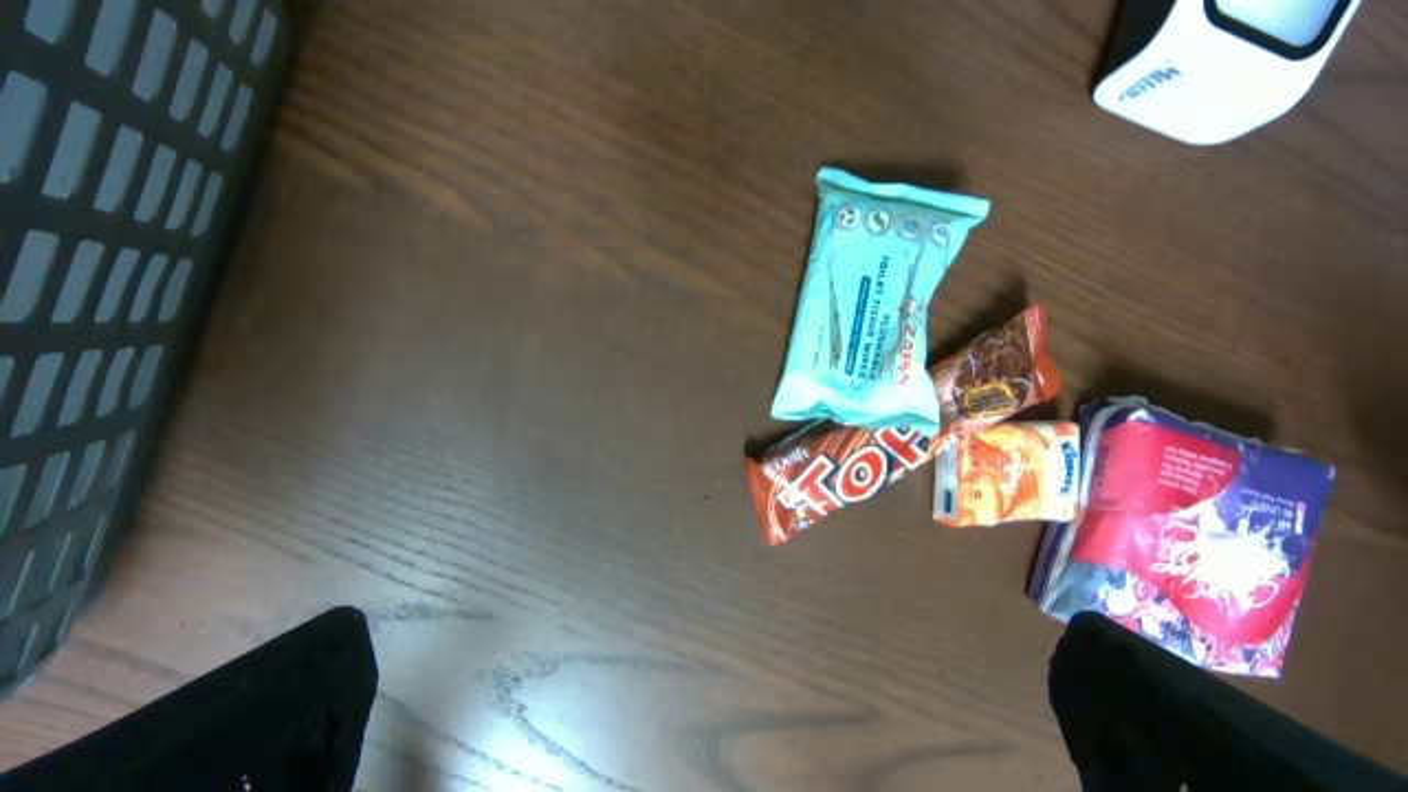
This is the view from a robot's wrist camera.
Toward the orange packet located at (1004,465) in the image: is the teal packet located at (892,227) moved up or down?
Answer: down
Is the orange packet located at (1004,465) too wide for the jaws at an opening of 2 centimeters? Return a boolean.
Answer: true
